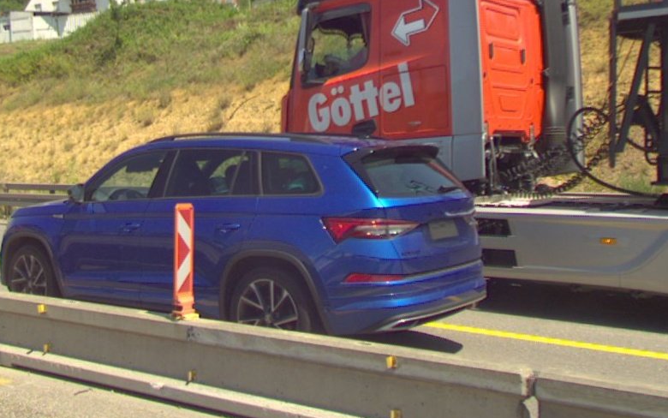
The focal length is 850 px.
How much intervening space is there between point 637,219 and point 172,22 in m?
30.6

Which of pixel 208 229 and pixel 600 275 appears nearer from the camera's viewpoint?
pixel 208 229

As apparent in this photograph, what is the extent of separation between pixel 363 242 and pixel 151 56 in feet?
88.9

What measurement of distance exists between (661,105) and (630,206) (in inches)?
47.9

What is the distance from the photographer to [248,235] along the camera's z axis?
238 inches

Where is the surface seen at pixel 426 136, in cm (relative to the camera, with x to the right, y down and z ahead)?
(62, -50, 614)

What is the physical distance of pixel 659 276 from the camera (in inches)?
296

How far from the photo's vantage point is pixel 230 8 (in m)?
33.4

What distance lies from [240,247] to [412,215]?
4.26 feet

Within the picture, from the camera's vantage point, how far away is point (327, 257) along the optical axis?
5729 mm

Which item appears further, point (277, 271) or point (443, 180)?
point (277, 271)

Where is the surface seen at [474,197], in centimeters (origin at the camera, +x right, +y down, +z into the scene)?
(85, -8, 560)

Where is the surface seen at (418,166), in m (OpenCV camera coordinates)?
(0.52, -0.27, 5.62)

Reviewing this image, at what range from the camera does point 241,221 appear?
6080mm

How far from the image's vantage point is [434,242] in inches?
216

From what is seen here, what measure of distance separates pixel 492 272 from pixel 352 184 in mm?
1039

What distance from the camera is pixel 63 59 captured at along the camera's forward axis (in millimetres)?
34605

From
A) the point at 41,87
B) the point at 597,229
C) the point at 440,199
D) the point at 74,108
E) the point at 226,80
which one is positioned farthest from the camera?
the point at 41,87

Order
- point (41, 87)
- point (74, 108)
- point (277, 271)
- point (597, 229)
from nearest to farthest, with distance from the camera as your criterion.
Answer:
point (277, 271)
point (597, 229)
point (74, 108)
point (41, 87)

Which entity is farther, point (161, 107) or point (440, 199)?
point (161, 107)

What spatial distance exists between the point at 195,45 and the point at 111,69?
400 cm

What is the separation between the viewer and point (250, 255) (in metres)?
6.09

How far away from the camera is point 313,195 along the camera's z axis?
5879mm
